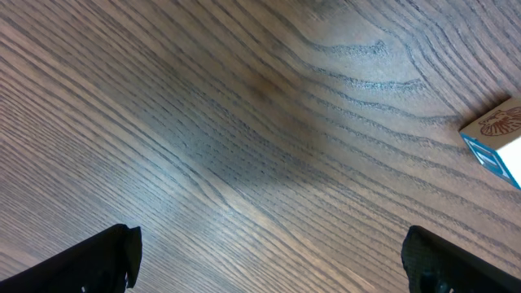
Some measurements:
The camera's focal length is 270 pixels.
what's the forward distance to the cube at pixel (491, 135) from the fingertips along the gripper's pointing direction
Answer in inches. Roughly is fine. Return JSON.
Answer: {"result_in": 2}
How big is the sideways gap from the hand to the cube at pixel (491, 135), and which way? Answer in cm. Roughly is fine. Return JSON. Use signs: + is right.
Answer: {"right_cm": 11}
